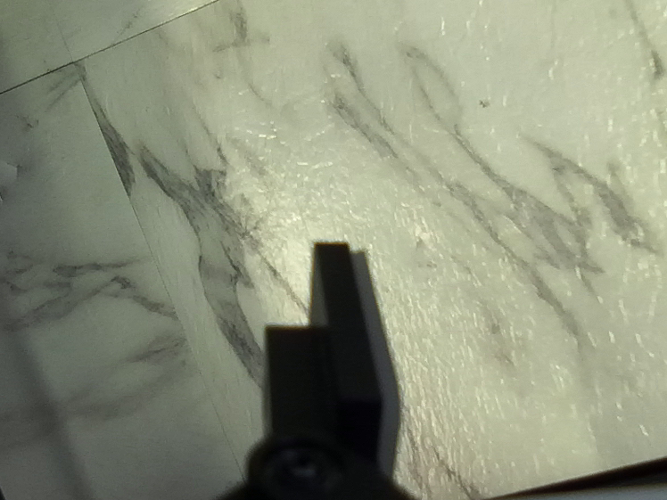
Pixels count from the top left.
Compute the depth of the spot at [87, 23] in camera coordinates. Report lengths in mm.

Somewhere near 514 millimeters.

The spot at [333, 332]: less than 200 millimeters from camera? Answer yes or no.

yes

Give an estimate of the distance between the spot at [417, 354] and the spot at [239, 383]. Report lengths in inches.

Roughly 4.1 inches in a straight line.

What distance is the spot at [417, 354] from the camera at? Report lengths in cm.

53.2 centimeters, roughly.

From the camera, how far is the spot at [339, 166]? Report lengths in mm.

Somewhere near 514 millimeters.

